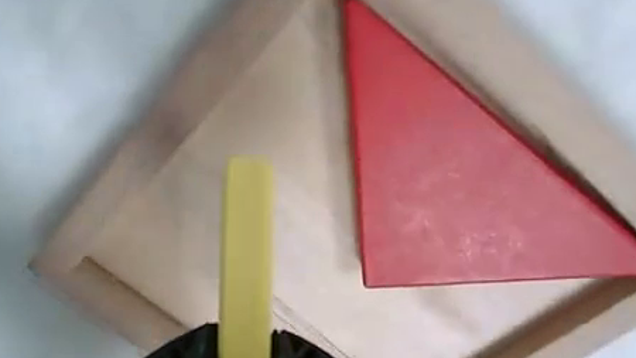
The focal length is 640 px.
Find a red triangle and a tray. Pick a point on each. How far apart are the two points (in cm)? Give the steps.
Red triangle: at (448, 184), depth ~ 14.2 cm
Tray: at (286, 87), depth ~ 14.0 cm
Difference across the image ~ 4.2 cm
Depth difference = 14.2 - 14.0 = 0.2 cm
Total distance = sqrt(difference across the image**2 + depth difference**2) = sqrt(4.2**2 + 0.2**2) = 4.2 cm
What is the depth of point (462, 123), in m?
0.14
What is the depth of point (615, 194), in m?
0.14
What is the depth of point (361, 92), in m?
0.13
